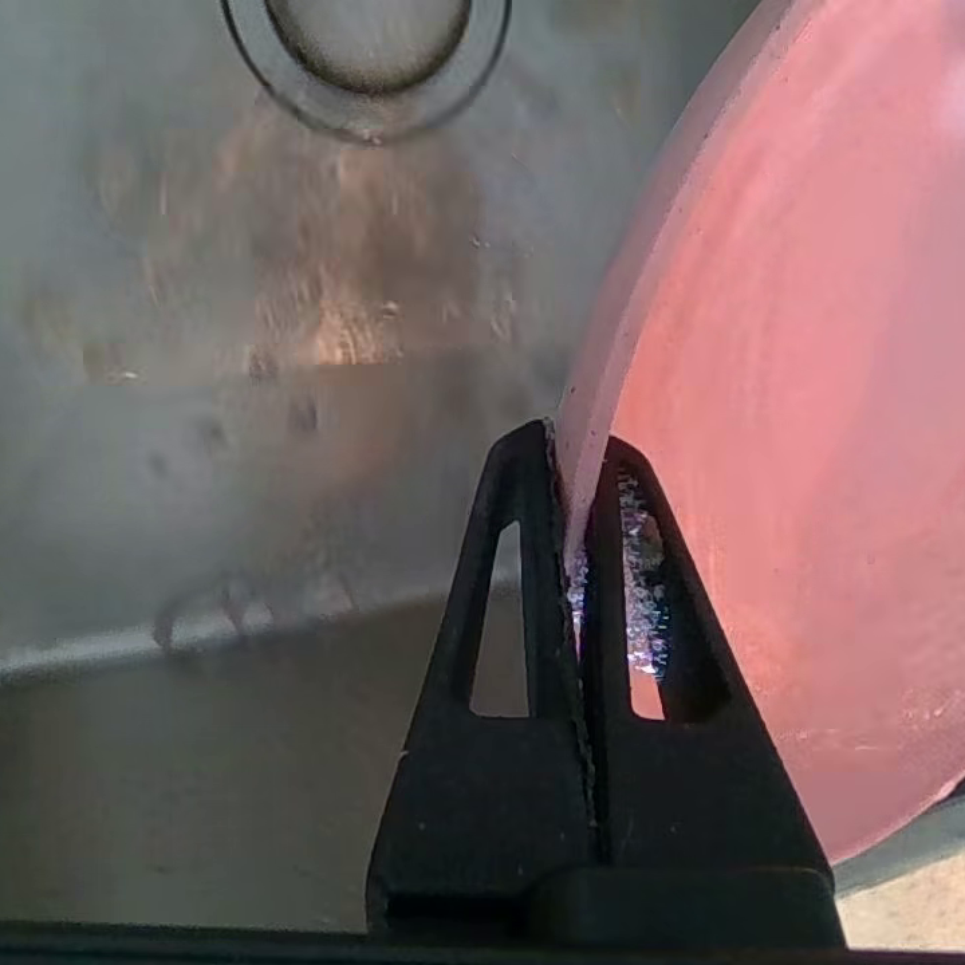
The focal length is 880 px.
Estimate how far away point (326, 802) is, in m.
0.339
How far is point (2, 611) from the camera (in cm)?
36.8
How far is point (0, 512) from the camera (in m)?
0.356
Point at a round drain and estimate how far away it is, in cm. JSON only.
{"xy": [377, 65], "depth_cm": 35.7}
